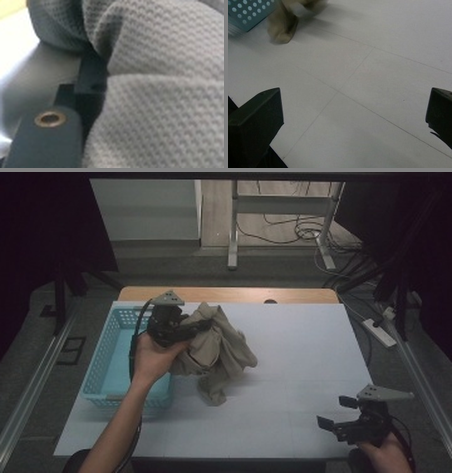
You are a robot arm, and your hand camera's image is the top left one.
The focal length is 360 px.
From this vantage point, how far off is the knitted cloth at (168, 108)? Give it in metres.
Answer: Roughly 0.075 metres from the viewpoint.
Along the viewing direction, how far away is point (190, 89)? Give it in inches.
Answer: It's about 3.0 inches away.
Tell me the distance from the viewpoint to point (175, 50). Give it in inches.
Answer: 3.1 inches.
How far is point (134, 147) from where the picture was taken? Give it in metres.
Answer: 0.076 metres from the camera.
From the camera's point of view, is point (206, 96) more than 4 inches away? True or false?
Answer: False
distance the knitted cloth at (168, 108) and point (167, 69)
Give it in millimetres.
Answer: Close to 9 millimetres.
